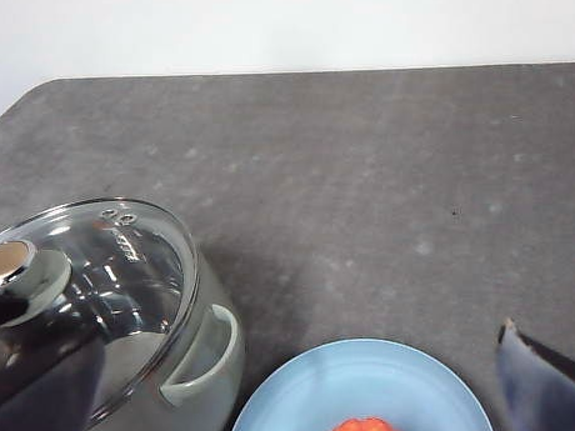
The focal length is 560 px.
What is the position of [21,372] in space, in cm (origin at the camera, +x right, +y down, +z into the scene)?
(-4.7, 2.8, 10.1)

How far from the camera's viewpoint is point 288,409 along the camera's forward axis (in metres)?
0.462

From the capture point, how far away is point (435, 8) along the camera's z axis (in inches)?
29.03

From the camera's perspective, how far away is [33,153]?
2.864 feet

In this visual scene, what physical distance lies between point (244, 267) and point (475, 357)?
9.90 inches

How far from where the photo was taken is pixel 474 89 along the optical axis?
0.728 metres

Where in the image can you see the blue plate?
(441, 402)

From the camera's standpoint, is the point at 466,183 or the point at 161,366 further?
the point at 466,183

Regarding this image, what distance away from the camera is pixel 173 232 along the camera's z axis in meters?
0.457

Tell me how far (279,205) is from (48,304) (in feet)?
1.042

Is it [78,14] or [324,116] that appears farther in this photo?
[78,14]

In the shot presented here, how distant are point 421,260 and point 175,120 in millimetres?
463

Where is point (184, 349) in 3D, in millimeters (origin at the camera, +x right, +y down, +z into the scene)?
(-70, 91, 383)

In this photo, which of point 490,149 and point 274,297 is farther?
point 490,149

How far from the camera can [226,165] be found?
73.6 cm

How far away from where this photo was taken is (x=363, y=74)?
82.2 cm

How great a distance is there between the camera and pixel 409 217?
0.592 meters

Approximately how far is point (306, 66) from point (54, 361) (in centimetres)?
80.4
